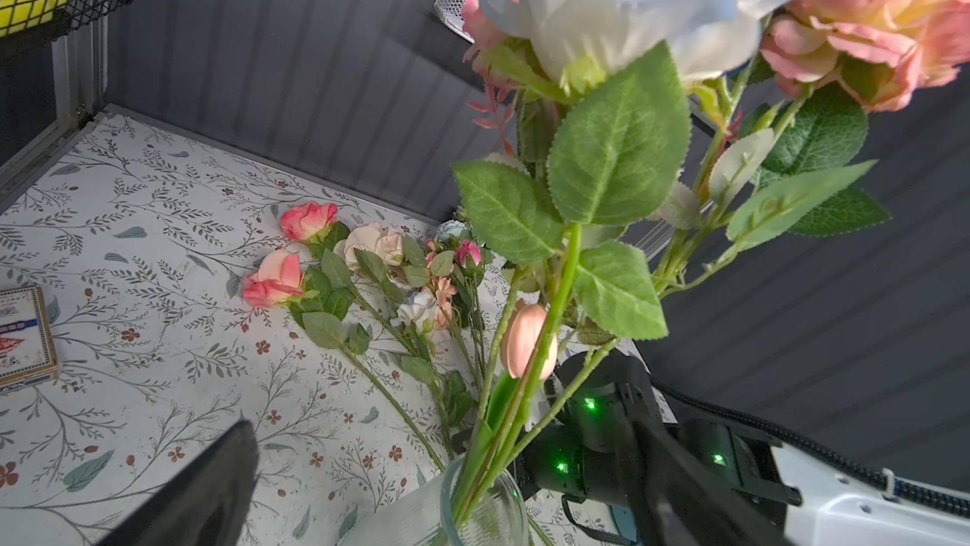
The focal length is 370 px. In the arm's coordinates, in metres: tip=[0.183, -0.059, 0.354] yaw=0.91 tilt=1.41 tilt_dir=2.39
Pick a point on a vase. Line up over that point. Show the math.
Vase: at (423, 529)
Spot straight below the gripper: below the picture
Error right in the picture: about 0.095 m
Error up in the picture: about 0.046 m
Picture right, in the arm's axes = (cos(yaw), sin(yaw)) = (cos(0.91), sin(0.91)) = (0.614, 0.790)
Picture up, in the arm's axes = (-sin(yaw), cos(yaw)) = (-0.790, 0.614)
Move = error right * picture right + error up * picture up = 0.095 * (0.614, 0.790) + 0.046 * (-0.790, 0.614) = (0.022, 0.103) m
Target = tip + move = (0.183, -0.059) + (0.022, 0.103) = (0.205, 0.044) m
Distance to move = sqrt(0.022^2 + 0.103^2) = 0.105 m
Lined up before the move (within 0.02 m)? 0.105 >= 0.02, so no
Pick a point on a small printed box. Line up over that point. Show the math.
Small printed box: at (14, 336)
Spot straight below the gripper: below the picture
Error right in the picture: about -0.245 m
Error up in the picture: about 0.167 m
Picture right, in the arm's axes = (cos(yaw), sin(yaw)) = (cos(0.91), sin(0.91)) = (0.614, 0.790)
Picture up, in the arm's axes = (-sin(yaw), cos(yaw)) = (-0.790, 0.614)
Move = error right * picture right + error up * picture up = -0.245 * (0.614, 0.790) + 0.167 * (-0.790, 0.614) = (-0.282, -0.091) m
Target = tip + move = (0.183, -0.059) + (-0.282, -0.091) = (-0.099, -0.150) m
Distance to move = sqrt((-0.282)^2 + (-0.091)^2) = 0.296 m
Lined up before the move (within 0.02 m)? 0.296 >= 0.02, so no
